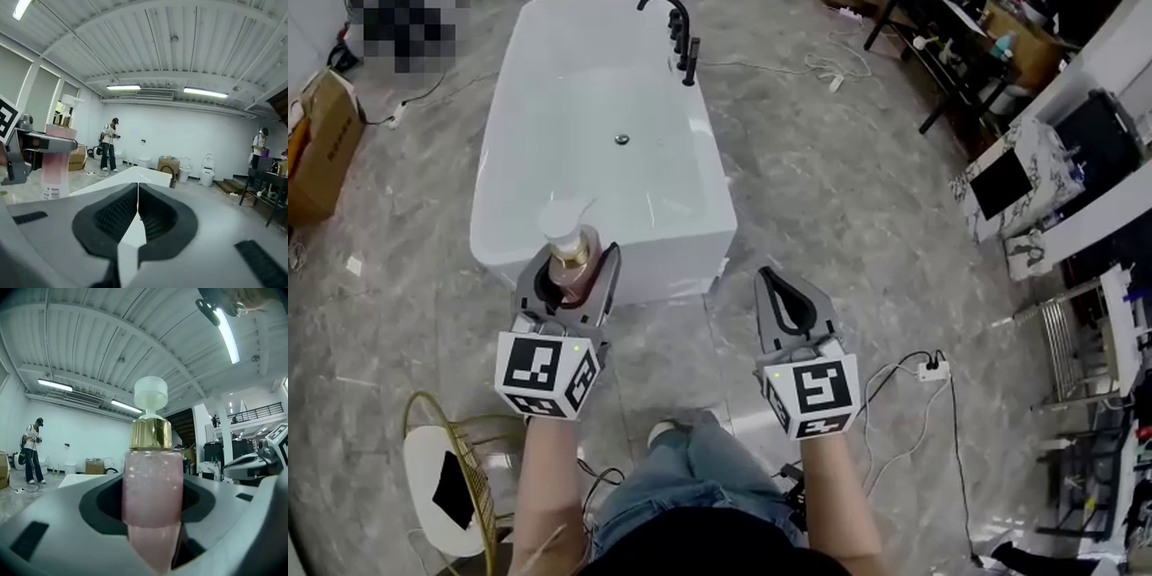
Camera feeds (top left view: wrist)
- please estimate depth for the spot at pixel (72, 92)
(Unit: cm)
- The z-distance from the camera to the spot at pixel (72, 92) is 286.4cm.
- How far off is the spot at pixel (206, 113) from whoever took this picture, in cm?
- The camera sees the spot at pixel (206, 113) at a depth of 324.8cm.
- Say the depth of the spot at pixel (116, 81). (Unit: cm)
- The camera is separated from the spot at pixel (116, 81) by 258.1cm.
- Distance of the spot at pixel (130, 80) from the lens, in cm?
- The depth of the spot at pixel (130, 80) is 279.4cm.
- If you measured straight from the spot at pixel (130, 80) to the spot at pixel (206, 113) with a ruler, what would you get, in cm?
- The spot at pixel (206, 113) lies at a distance from the spot at pixel (130, 80) of about 283.5cm.
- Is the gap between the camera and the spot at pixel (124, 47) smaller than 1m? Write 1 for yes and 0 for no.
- 0
